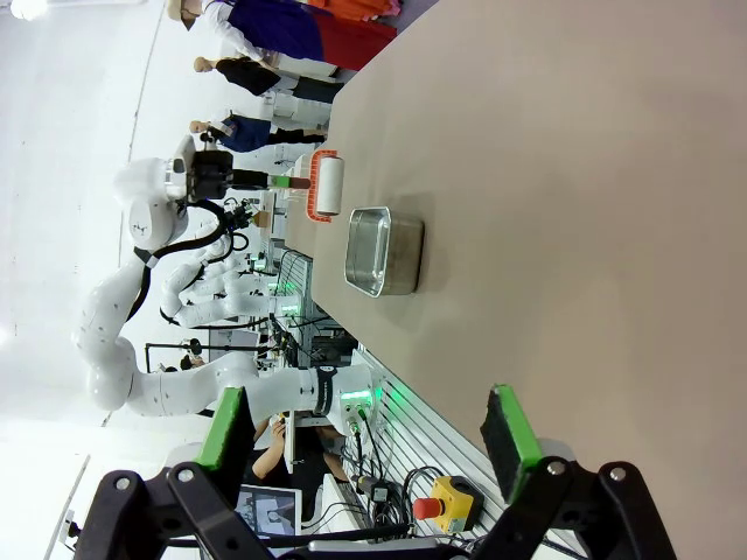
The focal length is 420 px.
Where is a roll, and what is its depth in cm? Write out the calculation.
Pixel: (333, 166)
Opposite edges: (327, 215), (333, 156)
Size in the image = sqrt((333 - 327)^2 + (215 - 156)^2) = 59 px
Physical size ≈ 10.9 cm
Distance from the camera = focal length * physical size / size in the image = 420 * 10.9 / 59 = 77.6 cm
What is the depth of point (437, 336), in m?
0.526
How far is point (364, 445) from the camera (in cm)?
107.3
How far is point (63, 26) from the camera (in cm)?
290.5
